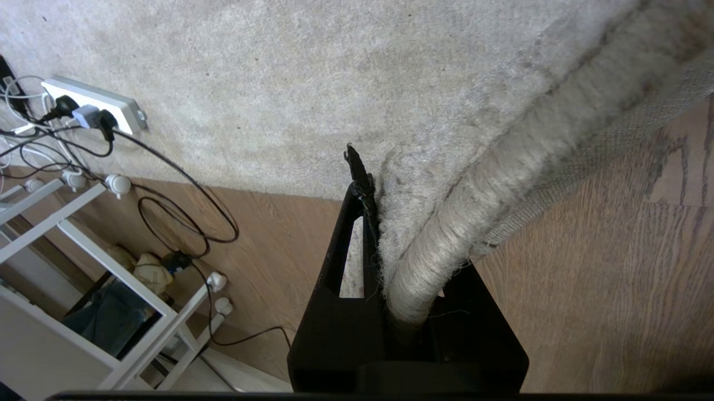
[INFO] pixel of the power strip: (93, 99)
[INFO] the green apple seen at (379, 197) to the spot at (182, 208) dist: Not in this picture.
